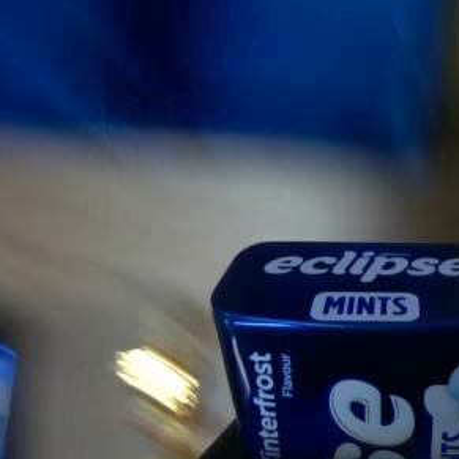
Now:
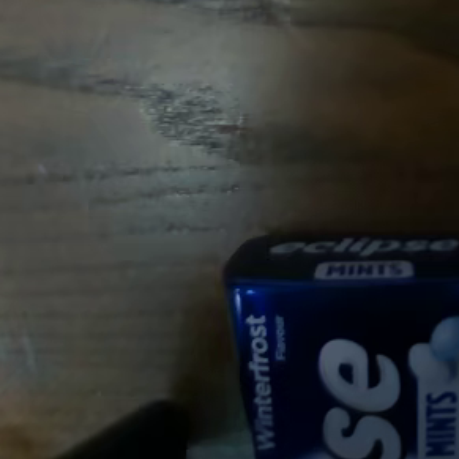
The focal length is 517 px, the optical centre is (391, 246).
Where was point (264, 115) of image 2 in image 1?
out of view
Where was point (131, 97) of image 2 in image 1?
out of view
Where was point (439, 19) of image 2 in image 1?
out of view
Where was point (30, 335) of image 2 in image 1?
out of view
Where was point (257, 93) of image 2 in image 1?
out of view
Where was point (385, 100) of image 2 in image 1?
out of view
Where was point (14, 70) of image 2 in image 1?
out of view
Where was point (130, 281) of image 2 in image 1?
out of view
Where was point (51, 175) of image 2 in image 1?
out of view
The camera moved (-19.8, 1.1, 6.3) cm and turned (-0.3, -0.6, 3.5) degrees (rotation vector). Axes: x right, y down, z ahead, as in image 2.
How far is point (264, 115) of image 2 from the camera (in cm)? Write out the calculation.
In image 1: out of view, so can't triangulate
Depth by eye ≈ 8.5 cm
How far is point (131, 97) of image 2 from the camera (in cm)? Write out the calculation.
In image 1: out of view, so can't triangulate
Depth by eye ≈ 8.5 cm
